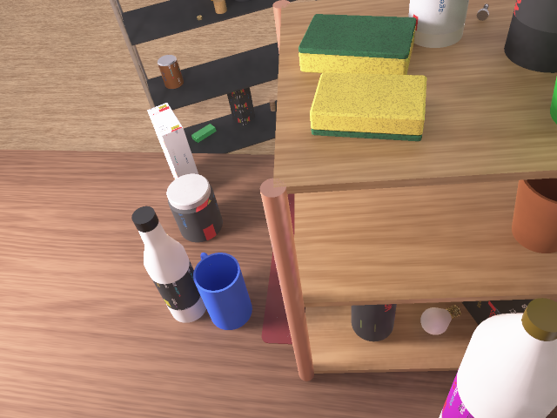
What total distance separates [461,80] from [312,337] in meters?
0.421

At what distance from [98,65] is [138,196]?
1.933m

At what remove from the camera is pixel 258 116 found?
2140mm

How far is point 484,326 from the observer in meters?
0.450

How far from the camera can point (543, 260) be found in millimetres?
537

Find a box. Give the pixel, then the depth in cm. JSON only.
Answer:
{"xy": [172, 140], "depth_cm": 82.8}

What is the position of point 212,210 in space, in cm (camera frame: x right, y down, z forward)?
(-11.4, 0.2, 83.0)

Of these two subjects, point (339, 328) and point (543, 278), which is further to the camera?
point (339, 328)

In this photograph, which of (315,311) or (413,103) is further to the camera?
(315,311)

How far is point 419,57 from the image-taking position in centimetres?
49.4

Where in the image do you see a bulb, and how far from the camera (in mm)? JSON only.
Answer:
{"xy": [439, 319], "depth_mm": 668}

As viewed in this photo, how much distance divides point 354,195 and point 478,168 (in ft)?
0.843

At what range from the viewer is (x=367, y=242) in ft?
1.907

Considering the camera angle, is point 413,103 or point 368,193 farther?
point 368,193

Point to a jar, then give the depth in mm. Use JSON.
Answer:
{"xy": [194, 207], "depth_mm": 799}

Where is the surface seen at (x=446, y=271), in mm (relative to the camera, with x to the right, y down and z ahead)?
(190, 70, 543)

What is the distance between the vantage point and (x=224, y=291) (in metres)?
0.666

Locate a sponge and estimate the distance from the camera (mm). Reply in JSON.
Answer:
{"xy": [358, 44], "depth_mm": 472}

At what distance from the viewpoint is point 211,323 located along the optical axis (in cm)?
75.9

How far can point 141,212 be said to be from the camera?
614 millimetres

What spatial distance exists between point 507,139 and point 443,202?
0.700 feet
